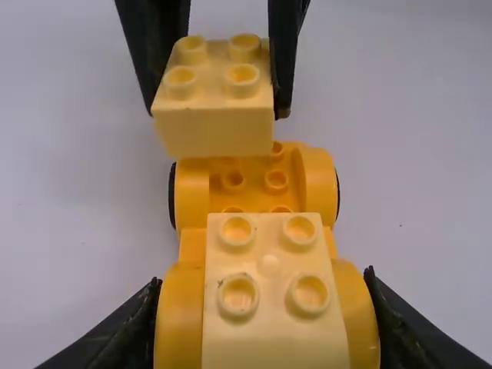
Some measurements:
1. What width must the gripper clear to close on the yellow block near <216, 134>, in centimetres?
Probably around 3.2 cm.
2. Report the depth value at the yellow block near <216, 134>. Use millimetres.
Estimated at 86 mm.
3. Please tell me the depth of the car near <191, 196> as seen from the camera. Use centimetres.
I'd estimate 9.5 cm.
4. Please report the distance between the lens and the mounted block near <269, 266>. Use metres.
Approximately 0.071 m.
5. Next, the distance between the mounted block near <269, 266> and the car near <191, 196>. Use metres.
approx 0.037 m
